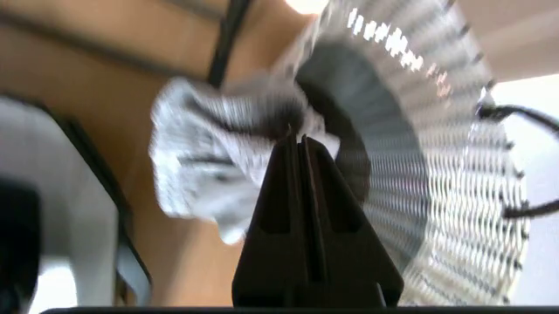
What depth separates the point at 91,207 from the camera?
1.350 ft

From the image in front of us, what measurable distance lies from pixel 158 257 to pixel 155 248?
0.023 metres

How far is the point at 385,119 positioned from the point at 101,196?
500mm

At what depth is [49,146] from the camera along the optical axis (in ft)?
1.243

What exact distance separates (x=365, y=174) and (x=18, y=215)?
0.608 metres

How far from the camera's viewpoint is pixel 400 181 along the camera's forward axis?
1.789 feet

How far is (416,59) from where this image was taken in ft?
1.425

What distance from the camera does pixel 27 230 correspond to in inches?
15.47

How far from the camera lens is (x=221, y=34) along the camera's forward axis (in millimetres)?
597

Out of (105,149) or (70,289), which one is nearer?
(70,289)

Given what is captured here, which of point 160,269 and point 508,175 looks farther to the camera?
point 160,269

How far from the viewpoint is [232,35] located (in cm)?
60.1

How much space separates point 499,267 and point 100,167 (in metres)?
0.578

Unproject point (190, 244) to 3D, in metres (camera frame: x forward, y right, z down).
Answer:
(0.633, -0.195, 0.198)

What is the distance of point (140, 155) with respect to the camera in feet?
1.926

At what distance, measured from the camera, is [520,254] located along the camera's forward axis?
1.159ft

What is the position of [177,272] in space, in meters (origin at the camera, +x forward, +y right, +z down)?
(0.630, -0.224, 0.261)

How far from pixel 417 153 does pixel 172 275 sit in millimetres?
567

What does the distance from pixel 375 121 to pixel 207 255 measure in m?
0.471

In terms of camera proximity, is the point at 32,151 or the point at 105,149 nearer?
the point at 32,151

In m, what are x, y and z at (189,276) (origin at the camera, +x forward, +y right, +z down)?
(0.639, -0.202, 0.272)
